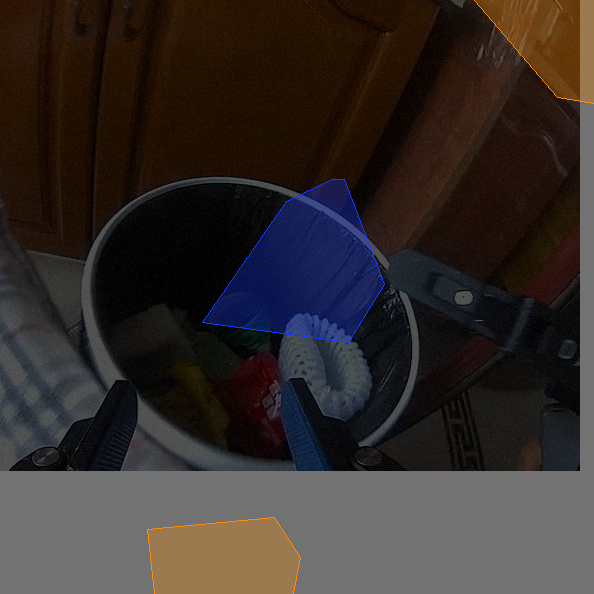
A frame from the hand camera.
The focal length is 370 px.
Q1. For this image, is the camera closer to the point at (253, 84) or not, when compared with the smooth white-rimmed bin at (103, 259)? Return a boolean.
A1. false

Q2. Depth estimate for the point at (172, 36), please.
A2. 17.8 inches

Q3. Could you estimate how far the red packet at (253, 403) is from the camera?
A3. 8.6 inches

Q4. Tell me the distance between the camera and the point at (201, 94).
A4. 20.4 inches

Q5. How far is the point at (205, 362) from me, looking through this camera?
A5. 10.6 inches

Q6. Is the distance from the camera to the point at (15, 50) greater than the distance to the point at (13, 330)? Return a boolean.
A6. true

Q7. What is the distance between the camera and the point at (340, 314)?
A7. 11.3 inches

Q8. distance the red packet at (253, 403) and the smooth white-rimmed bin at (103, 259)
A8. 5.1 inches

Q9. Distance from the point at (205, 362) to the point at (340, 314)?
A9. 4.5 inches

